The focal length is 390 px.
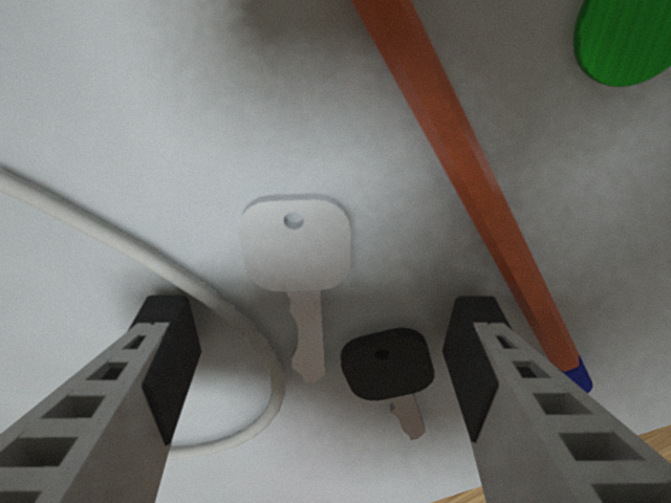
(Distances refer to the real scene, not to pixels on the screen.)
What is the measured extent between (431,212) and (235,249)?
4.3 cm

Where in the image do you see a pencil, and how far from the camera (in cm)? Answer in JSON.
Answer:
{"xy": [469, 171], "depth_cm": 6.9}

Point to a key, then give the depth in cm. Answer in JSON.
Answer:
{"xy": [298, 262], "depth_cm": 8.4}

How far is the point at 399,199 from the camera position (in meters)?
0.08

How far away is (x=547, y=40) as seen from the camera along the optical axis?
6.4cm

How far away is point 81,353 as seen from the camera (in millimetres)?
103

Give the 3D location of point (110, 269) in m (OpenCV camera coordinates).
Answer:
(-0.050, 0.004, 0.088)

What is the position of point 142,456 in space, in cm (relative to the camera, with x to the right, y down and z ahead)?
(-3.4, 3.6, 6.9)

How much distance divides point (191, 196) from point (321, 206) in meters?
0.03

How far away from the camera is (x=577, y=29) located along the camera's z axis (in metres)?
0.06

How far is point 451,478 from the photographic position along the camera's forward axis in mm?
145

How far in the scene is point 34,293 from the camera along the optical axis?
0.09 m

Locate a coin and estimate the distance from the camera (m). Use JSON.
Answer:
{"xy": [623, 40], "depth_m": 0.062}

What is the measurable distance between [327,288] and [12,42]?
0.229 feet

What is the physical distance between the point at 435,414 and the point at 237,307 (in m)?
0.07

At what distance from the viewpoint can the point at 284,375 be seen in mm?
110

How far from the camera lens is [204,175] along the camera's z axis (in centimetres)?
7.6
